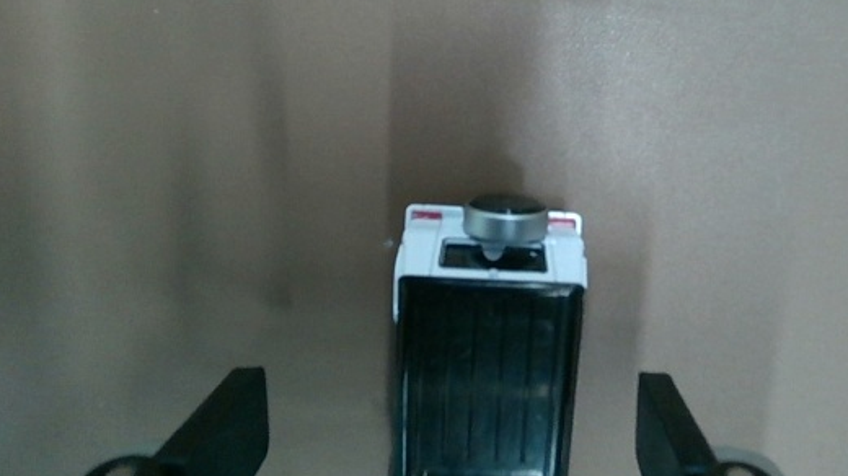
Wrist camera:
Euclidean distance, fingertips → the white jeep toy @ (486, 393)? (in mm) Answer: 16 millimeters.
